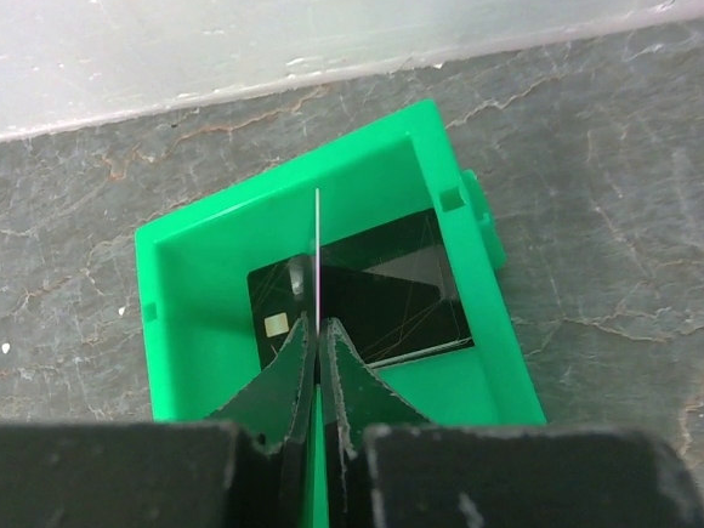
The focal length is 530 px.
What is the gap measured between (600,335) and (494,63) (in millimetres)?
130

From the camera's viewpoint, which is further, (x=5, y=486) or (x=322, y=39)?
(x=322, y=39)

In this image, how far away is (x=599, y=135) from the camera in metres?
0.220

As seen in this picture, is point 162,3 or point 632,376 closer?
point 632,376

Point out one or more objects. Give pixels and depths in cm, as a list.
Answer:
- green bin (200, 279): 20.0 cm

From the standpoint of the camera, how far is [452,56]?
25.3 centimetres

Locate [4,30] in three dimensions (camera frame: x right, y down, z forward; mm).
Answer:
(-179, -120, 259)

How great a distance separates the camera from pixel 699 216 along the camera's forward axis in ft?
0.656

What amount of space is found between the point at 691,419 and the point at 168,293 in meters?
0.188

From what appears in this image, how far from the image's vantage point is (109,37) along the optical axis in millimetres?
259

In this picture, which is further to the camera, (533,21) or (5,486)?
(533,21)

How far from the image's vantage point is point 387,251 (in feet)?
0.698

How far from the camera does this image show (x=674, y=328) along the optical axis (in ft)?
0.636

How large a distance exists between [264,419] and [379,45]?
0.724 feet

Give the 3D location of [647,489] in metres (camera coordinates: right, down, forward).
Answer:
(0.018, 0.013, 0.032)

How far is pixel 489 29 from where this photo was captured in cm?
23.9

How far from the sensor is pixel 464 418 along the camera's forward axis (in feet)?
0.675

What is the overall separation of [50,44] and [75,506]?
1.002ft
